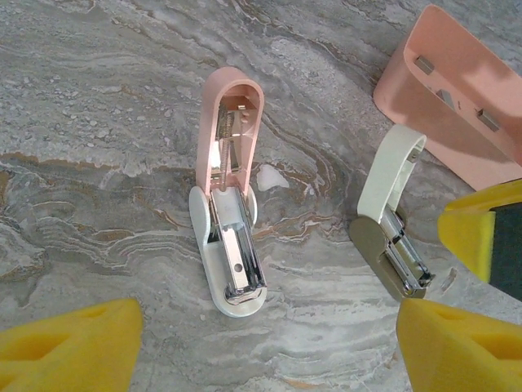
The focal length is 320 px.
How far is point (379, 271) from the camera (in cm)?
19.9
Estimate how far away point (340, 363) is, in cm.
17.0
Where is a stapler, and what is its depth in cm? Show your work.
Pixel: (222, 199)
Edges: (225, 67), (228, 315)
Apparent span = sqrt((228 - 225)^2 + (315 - 67)^2) = 248 px
True span ≈ 11.0 cm
Depth = focal length * true span / apparent span = 320 * 11.0 / 248 = 14.2 cm
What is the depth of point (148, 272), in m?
0.150
